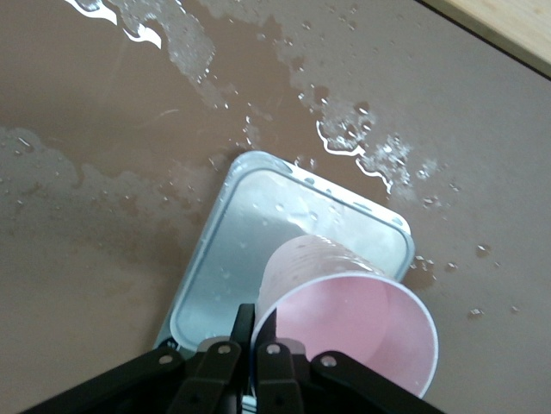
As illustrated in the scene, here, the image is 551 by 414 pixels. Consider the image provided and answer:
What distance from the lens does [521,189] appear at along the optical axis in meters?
0.280

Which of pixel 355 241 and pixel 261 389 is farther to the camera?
pixel 355 241

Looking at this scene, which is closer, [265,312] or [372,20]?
[265,312]

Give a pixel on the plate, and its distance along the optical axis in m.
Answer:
(259,241), 0.228 m

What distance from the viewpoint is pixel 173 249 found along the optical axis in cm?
26.3

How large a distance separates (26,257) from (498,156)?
1.255 ft

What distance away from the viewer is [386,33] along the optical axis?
0.242 meters

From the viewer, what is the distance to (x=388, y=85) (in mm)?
251

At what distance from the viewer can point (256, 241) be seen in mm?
228

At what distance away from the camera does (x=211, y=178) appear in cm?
25.4

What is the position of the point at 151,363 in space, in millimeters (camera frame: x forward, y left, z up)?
(107, 41, -49)

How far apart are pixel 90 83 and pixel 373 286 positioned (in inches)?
9.07

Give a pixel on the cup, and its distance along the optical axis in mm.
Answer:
(352, 321), 189 mm

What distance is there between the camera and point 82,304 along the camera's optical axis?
26.5cm

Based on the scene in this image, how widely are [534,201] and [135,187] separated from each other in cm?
32.8

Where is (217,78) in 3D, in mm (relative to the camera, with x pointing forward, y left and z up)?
(239, 44, 95)

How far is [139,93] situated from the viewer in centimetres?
23.6

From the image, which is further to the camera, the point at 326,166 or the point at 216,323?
the point at 326,166

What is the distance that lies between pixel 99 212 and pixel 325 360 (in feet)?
0.697
